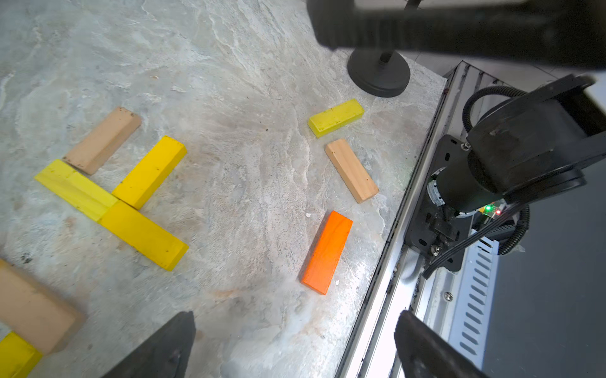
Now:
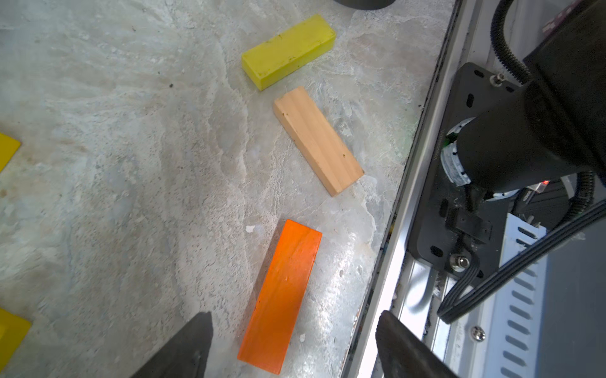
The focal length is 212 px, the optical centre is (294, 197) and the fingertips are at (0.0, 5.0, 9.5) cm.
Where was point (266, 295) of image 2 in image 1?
[319, 250]
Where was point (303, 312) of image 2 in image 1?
[338, 268]
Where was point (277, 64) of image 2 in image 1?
[330, 124]
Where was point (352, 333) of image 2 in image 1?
[368, 286]
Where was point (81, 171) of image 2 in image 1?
[217, 170]
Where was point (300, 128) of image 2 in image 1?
[341, 161]
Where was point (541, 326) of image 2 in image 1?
[492, 302]
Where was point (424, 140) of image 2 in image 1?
[418, 178]
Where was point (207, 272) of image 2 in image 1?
[283, 235]
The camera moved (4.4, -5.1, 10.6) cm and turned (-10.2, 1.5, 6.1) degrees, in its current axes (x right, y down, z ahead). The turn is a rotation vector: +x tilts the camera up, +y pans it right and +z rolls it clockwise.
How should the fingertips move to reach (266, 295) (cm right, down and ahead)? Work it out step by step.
Match in image 1: (319, 250)
Lens distortion: small
Corrected for the turn = (319, 250) rotated by (10.2, -1.5, -6.1) degrees = (316, 209)
Disparity in y = 209 - 295 = -86 px
Pixels from centre = 209 - 197 = 12 px
Depth = (focal length * move down - pixels from centre * move ahead) / disparity = (212 * (-5.1) - 12 * 10.6) / (-86) = (-1081.2 - 127.2) / (-86) = -1208.4 / (-86) = 14.1 cm
Right of the camera: about -1.9 cm
Down from the camera: about 6.1 cm
Offset = (right, down, depth) - fingertips = (-1.9, 6.1, 14.1) - (0.0, 5.0, 9.5) = (-1.9, 1.1, 4.6) cm
Between the fingers? no
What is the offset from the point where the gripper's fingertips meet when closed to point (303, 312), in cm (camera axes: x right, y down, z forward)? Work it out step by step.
Match in image 1: (338, 268)
Lens distortion: small
Corrected for the turn = (338, 268) rotated by (10.2, -1.5, -6.1) degrees = (336, 223)
Disparity in y = 223 - 312 = -89 px
Pixels from centre = 223 - 197 = 26 px
Depth = (focal length * move down - pixels from centre * move ahead) / disparity = (212 * (-5.1) - 26 * 10.6) / (-89) = (-1081.2 - 275.6) / (-89) = -1356.8 / (-89) = 15.2 cm
Right of the camera: about 0.7 cm
Down from the camera: about 7.7 cm
Offset = (right, down, depth) - fingertips = (0.7, 7.7, 15.2) - (0.0, 5.0, 9.5) = (0.7, 2.7, 5.7) cm
Between the fingers? no
